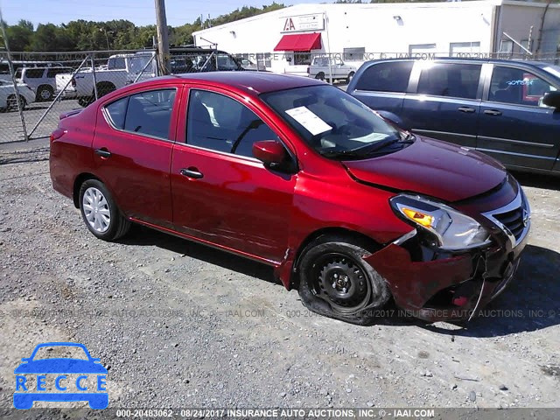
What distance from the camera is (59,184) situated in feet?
17.5

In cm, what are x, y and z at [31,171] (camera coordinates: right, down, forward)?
(-428, -67, 839)

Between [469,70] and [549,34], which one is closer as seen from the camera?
[469,70]

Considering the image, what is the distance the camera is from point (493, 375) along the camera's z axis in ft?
9.68

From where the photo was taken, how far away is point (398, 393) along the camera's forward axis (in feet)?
9.29

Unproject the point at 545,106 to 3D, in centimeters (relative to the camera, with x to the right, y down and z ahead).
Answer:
(339, -132, 624)

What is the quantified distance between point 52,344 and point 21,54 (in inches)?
340

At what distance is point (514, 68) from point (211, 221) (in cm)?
494

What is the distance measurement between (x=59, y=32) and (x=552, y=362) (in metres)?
80.9

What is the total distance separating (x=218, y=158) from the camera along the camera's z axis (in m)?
3.90

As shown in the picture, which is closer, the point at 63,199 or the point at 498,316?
the point at 498,316

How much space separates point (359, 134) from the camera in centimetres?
401

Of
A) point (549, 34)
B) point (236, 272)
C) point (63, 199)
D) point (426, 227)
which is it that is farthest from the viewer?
point (549, 34)

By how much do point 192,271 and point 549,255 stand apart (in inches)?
131

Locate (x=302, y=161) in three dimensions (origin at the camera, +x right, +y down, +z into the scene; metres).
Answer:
(0.16, -0.35, 3.52)

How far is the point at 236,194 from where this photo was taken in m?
3.77

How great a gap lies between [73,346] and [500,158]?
5.68m

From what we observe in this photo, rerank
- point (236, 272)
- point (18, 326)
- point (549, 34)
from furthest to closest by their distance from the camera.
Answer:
point (549, 34) > point (236, 272) > point (18, 326)

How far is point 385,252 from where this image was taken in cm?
316

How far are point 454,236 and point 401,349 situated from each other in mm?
826

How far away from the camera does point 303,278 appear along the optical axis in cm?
361

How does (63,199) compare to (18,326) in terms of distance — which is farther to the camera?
(63,199)

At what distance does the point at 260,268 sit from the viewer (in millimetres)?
4465
